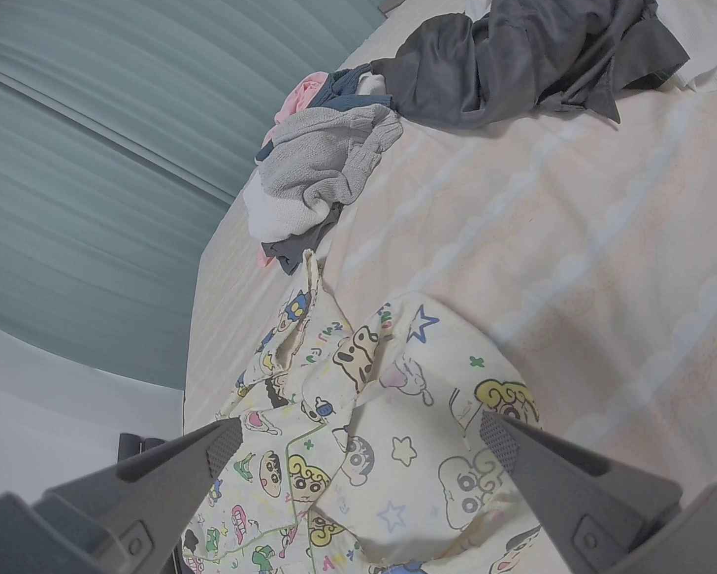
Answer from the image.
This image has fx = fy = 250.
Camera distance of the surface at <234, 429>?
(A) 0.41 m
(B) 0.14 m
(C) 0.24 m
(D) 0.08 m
D

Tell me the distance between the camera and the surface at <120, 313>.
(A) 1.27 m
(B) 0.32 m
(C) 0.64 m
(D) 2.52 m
A

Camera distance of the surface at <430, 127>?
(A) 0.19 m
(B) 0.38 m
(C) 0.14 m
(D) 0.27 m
D

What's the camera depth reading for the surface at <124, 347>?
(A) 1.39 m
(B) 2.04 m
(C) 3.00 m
A

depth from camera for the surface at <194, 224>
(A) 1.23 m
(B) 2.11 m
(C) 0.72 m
A

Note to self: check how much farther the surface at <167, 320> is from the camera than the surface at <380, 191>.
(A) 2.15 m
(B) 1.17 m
B

